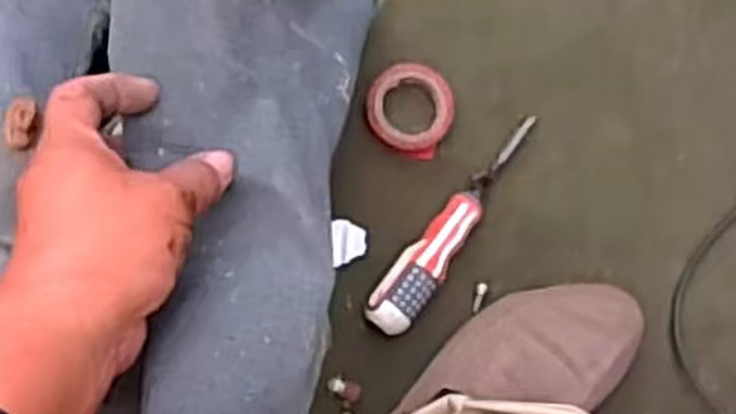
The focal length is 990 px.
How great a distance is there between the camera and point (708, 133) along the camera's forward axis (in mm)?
756

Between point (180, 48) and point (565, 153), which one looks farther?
point (565, 153)

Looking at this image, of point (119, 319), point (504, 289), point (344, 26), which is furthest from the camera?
point (504, 289)

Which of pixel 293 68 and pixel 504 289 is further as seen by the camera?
pixel 504 289

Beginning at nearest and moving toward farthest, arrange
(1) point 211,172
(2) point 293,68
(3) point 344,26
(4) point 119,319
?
(4) point 119,319 → (1) point 211,172 → (2) point 293,68 → (3) point 344,26

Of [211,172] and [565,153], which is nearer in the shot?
[211,172]

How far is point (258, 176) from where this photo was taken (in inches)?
18.33

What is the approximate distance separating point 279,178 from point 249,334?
0.251 feet

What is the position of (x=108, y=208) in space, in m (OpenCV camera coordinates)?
(-0.102, 0.001, 0.389)

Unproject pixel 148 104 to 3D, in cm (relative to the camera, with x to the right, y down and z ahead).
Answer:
(-10.4, -4.8, 46.9)

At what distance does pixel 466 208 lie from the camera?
708 millimetres

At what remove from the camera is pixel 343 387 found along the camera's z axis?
69.1 centimetres

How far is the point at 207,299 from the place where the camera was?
444 millimetres

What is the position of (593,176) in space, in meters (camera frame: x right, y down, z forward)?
(0.167, -0.023, 0.744)

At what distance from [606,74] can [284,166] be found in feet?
1.239

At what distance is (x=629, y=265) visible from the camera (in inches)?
28.94

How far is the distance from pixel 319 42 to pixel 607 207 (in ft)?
0.834

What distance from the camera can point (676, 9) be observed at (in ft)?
2.542

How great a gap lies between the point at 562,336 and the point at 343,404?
159 mm

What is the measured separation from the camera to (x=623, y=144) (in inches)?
29.39

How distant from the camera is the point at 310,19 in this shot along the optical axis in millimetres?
637

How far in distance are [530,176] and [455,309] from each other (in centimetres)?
11.7

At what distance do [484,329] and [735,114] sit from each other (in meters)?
0.264
